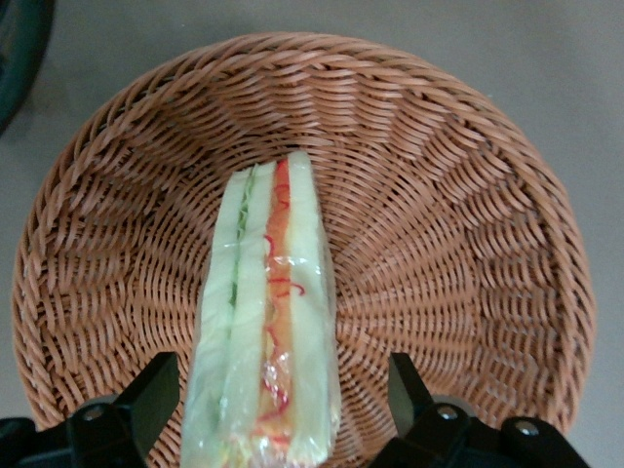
<question>Work out how far the sandwich @ [268, 321] is from the camera's viewpoint. Tell me briefly.</question>
<answer>Around 13.8 cm.</answer>
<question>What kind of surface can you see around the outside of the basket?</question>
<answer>A plain grey surface</answer>
<question>How far into the scene is the spot at pixel [395, 99], counting from the camera? Tell me briefly.</question>
<answer>Depth: 18.7 cm.</answer>
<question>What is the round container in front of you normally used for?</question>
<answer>It is normally used for holding or carrying things such as food.</answer>
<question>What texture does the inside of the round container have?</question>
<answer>It has a woven texture of interlaced strands.</answer>
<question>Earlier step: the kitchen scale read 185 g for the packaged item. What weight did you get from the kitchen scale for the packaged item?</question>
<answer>The kitchen scale read 185 g.</answer>
